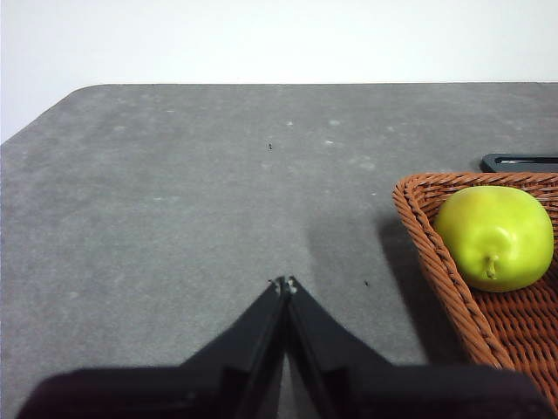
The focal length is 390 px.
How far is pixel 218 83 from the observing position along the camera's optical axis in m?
0.73

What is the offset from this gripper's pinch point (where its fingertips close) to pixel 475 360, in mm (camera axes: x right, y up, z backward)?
(86, -42, -48)

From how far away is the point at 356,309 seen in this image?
281 mm

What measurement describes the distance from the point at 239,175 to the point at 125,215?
0.13 meters

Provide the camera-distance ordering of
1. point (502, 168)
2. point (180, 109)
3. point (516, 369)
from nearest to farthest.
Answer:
point (516, 369), point (502, 168), point (180, 109)

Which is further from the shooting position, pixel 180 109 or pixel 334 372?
pixel 180 109

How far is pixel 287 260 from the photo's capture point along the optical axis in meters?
0.32

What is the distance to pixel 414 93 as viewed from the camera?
69.5 centimetres

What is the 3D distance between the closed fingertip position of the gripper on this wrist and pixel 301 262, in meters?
0.19

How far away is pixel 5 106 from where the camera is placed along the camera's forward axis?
728mm

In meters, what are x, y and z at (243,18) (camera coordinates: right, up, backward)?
(-0.071, 0.324, -0.674)

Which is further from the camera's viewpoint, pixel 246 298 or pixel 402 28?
pixel 402 28

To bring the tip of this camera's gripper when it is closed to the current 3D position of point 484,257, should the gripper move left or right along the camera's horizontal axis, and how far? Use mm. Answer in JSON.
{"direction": "right", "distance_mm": 119}

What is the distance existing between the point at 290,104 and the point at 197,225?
1.149 ft

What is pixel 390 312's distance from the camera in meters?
0.28

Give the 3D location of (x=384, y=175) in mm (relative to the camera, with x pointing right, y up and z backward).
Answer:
(112, 40, -447)

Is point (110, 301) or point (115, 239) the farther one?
point (115, 239)

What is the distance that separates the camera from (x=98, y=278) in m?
0.30

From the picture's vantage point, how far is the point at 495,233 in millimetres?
236

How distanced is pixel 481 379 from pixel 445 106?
0.66 meters

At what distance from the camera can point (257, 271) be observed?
0.31 m

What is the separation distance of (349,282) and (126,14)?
607mm

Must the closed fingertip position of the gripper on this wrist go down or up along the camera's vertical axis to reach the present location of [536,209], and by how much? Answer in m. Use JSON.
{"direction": "up", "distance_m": 0.028}

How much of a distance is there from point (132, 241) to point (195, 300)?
0.317ft

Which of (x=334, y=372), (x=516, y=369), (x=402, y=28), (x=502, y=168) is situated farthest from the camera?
(x=402, y=28)

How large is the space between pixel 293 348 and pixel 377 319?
0.18 metres

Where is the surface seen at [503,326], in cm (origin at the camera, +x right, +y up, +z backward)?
(13.9, -7.4, -25.3)
